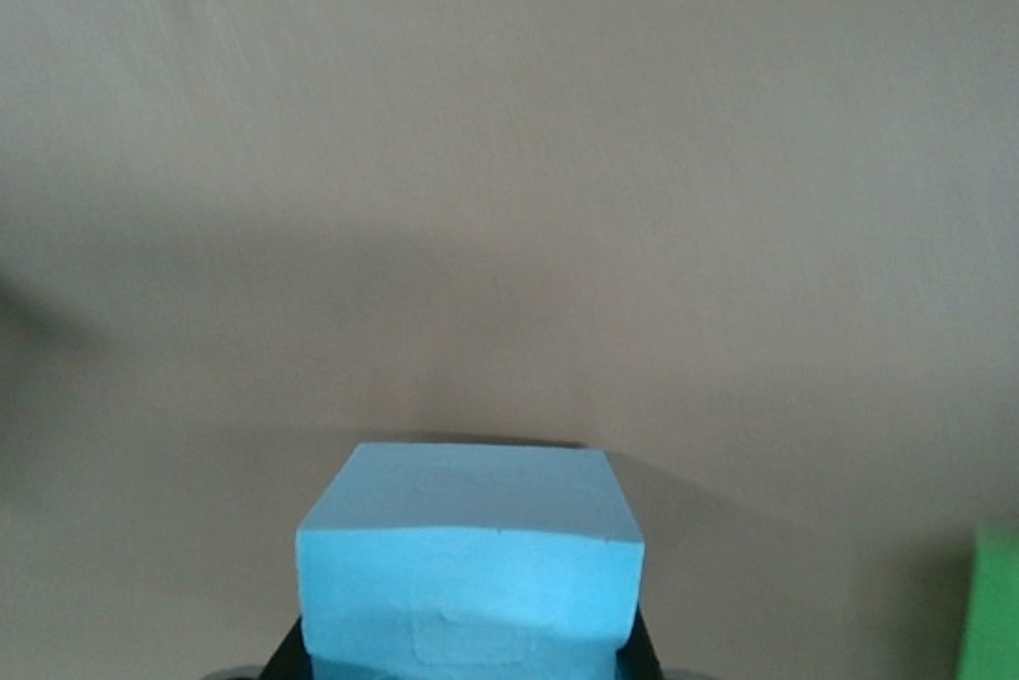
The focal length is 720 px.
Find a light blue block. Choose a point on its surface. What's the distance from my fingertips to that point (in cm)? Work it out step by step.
Where the fingertips would meet: at (473, 657), depth ≈ 16.4 cm
Light blue block: at (468, 572), depth ≈ 12.1 cm
Ahead = object depth - fingertip depth = 12.1 - 16.4 = -4.3 cm
Right of the fingertips ≈ 0.2 cm
Down from the fingertips ≈ -3.1 cm
Total distance = √(ahead² + right² + down²) = √((-4.3)² + 0.2² + (-3.1)²) = 5.3 cm
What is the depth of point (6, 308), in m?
0.191
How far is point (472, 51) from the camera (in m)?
0.171
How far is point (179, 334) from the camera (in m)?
0.189
